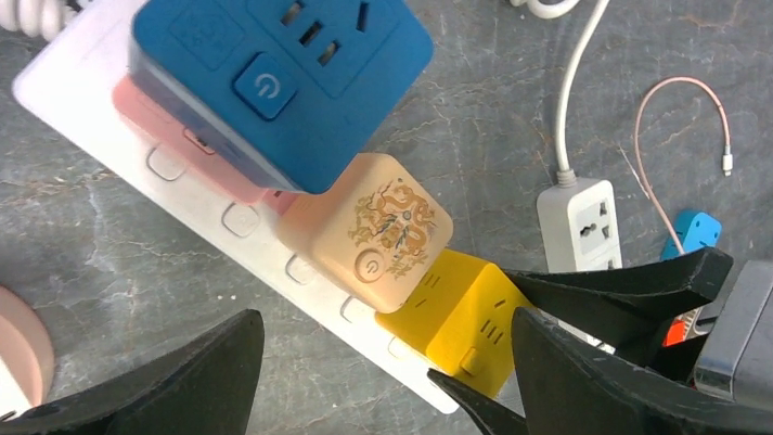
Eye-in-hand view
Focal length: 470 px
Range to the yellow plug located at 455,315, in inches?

9.2 inches

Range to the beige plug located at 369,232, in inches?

8.0 inches

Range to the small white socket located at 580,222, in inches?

13.5 inches

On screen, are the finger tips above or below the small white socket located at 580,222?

below

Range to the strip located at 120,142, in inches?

8.0 inches

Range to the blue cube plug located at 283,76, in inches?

4.6 inches

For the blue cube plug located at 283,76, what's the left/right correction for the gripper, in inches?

left by 1.0 inches

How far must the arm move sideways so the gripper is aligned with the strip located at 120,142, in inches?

left by 4.5 inches

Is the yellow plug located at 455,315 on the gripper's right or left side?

right

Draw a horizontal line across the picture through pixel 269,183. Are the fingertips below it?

yes

